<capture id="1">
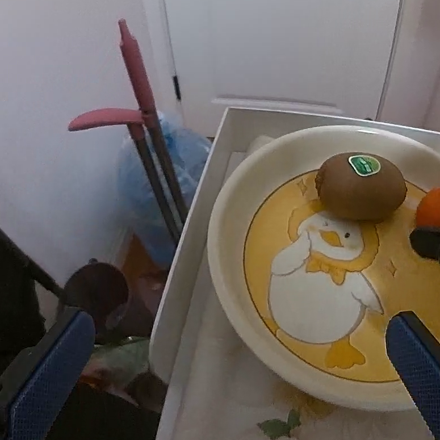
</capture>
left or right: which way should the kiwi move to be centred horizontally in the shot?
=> left
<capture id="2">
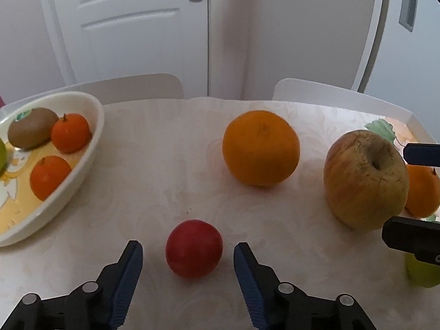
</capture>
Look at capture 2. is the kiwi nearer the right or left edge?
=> left
